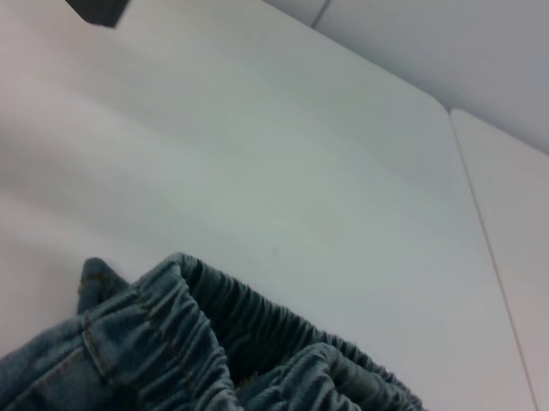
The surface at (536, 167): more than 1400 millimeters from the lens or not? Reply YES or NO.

NO

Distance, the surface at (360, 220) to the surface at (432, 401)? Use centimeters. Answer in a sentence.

The distance from the surface at (360, 220) to the surface at (432, 401) is 14.6 centimeters.

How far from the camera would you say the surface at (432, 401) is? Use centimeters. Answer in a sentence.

From where the picture was taken, the surface at (432, 401) is about 35.9 centimeters away.

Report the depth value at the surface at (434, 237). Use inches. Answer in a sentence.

The camera sees the surface at (434, 237) at a depth of 18.9 inches.

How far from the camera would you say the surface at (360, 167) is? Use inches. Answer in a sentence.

Seen from the camera, the surface at (360, 167) lies at a depth of 19.4 inches.

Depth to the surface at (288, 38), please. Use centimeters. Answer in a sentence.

The surface at (288, 38) is at a depth of 58.3 centimeters.

